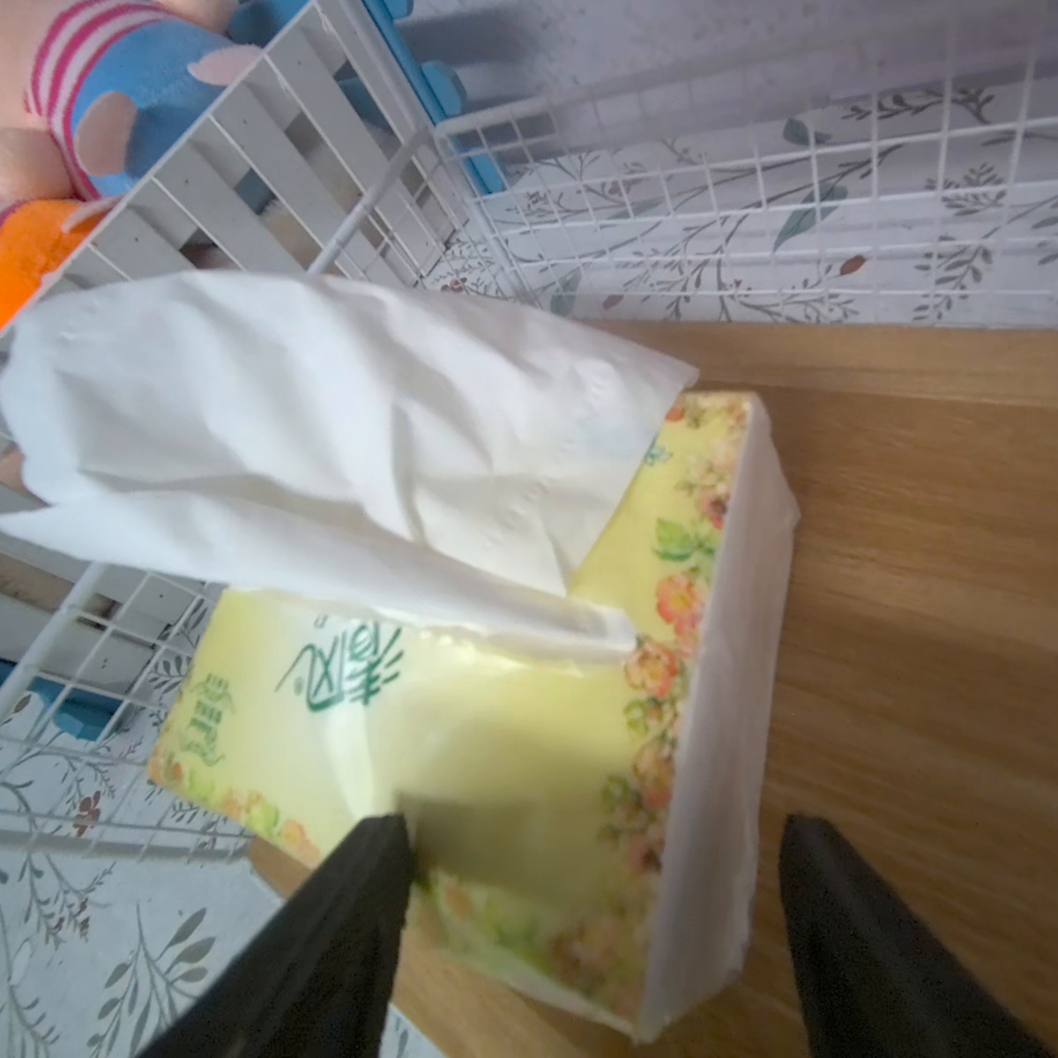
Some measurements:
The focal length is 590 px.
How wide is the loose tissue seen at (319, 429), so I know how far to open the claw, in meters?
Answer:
0.057 meters
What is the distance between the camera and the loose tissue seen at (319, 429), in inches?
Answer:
4.2 inches
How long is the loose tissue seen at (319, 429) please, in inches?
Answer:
4.4 inches
